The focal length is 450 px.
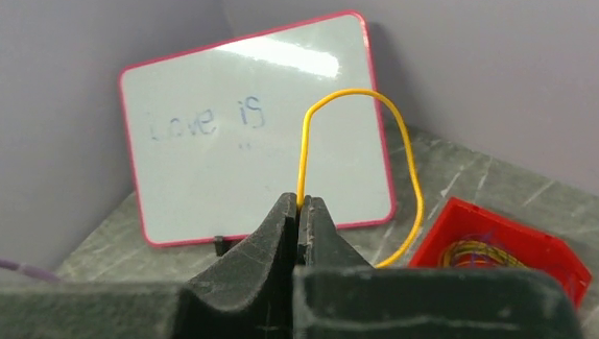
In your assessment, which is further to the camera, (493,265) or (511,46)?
(493,265)

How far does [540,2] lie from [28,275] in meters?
0.847

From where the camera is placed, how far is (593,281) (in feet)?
1.788

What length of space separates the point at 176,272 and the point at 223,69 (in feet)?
1.077

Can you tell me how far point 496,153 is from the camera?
26.73 inches

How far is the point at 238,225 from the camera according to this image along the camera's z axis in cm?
70.2

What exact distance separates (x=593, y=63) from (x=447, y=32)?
0.573 feet

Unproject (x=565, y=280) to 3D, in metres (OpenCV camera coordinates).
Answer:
(0.311, 0.129, 0.519)

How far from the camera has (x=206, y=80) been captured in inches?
27.49

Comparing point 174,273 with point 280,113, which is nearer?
point 280,113

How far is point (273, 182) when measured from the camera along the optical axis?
677mm

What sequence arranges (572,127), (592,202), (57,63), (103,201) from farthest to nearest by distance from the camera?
(103,201) > (57,63) > (592,202) > (572,127)

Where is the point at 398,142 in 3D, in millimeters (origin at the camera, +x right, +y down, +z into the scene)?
(166, -46, 753)

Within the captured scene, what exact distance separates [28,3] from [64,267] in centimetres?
43.9

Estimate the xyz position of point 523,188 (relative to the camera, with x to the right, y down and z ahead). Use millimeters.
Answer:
(324, 27, 640)

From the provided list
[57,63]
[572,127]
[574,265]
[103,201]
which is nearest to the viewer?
[574,265]

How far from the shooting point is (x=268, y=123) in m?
0.671

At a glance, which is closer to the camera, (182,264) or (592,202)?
(592,202)

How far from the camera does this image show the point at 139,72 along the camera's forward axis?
73.8 cm

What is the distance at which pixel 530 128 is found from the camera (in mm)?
597

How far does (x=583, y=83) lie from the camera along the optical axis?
0.494 meters

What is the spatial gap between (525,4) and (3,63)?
0.688 m

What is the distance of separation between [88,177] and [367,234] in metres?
0.500
